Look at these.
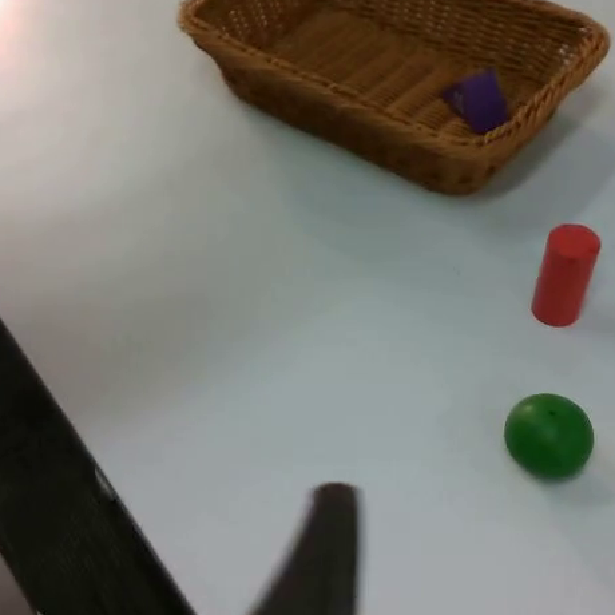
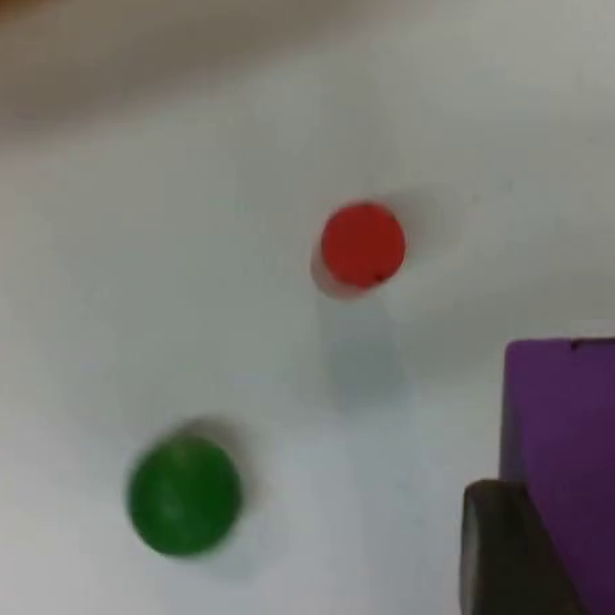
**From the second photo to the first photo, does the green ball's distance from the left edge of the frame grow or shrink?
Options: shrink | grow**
grow

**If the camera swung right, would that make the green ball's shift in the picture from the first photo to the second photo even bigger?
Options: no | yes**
yes

